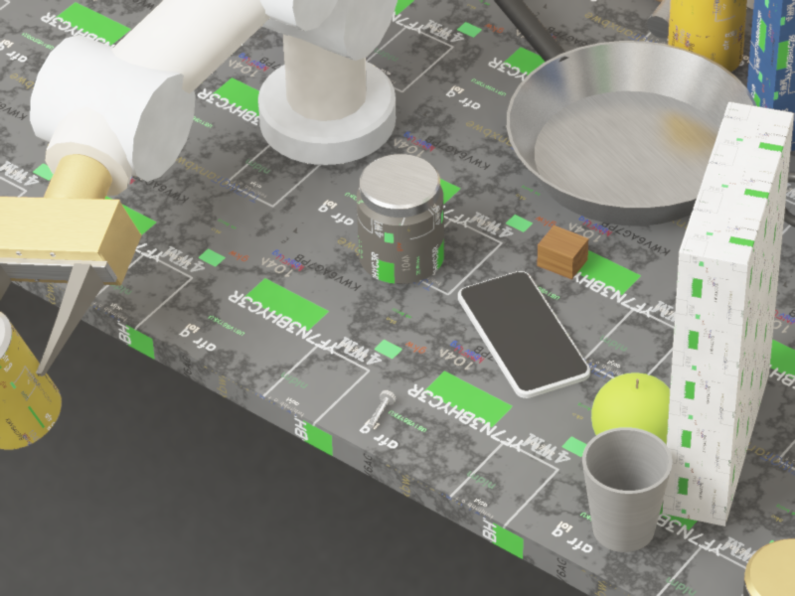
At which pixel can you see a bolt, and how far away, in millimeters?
(386, 400), 2699 millimeters

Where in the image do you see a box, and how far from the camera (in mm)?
[725, 311], 2427 mm

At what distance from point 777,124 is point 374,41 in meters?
0.509

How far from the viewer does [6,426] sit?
8.426 feet

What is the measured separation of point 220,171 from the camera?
9.620ft

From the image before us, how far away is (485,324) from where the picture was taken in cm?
276.6

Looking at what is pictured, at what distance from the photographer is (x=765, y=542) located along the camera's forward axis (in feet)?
8.483

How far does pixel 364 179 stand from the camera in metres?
2.774

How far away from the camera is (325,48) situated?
9.367 ft

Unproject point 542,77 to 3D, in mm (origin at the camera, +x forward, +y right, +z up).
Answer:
(2965, 139, 212)

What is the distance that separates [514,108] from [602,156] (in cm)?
9.6

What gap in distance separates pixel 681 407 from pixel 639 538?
0.127 m

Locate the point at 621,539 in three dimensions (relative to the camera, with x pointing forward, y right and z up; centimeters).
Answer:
(256.7, 18.7, -20.2)

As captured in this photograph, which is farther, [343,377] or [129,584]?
[129,584]

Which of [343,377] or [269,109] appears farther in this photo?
[269,109]

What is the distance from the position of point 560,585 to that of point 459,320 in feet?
2.419

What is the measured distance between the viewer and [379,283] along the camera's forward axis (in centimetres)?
281.8

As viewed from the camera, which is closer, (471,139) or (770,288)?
(770,288)

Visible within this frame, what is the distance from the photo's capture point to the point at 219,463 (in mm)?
3585
